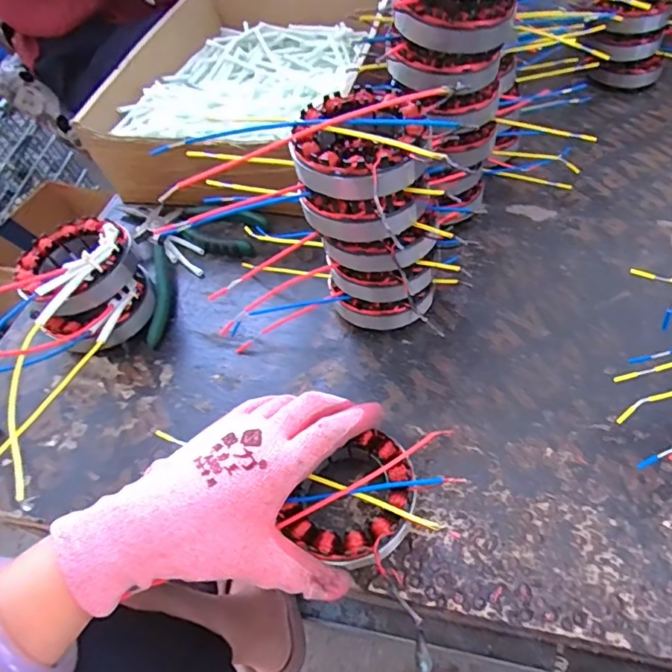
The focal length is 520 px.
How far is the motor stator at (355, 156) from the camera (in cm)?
32.4
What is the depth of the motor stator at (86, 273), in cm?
39.9
